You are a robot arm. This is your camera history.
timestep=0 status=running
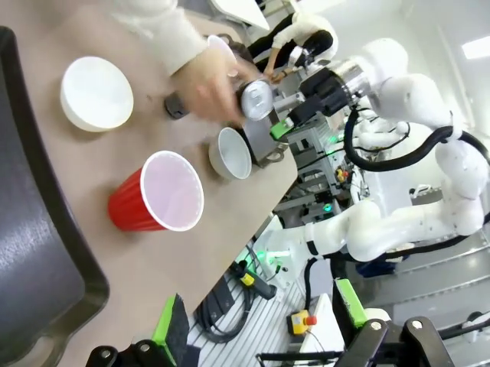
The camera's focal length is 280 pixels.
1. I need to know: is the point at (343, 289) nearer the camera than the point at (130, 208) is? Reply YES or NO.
YES
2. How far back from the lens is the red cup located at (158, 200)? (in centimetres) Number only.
36.5
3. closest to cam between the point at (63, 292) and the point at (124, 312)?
point at (63, 292)
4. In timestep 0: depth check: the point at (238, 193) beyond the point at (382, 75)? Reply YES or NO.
YES
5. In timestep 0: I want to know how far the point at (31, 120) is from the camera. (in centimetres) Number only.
25.5
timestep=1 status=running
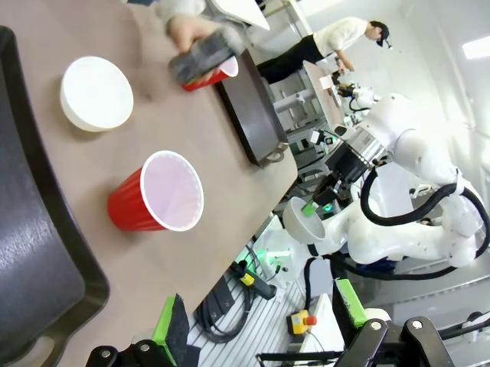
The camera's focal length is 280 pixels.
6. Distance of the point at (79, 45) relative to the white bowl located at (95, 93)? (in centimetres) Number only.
12.9
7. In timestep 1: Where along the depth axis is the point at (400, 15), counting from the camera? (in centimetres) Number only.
266.9
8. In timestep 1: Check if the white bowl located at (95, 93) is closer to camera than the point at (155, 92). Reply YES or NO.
YES
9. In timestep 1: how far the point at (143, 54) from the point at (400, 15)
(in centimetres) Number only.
374.9
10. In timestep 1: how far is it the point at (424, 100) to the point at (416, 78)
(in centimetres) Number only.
31.6
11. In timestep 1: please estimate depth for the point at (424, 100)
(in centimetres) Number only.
305.9
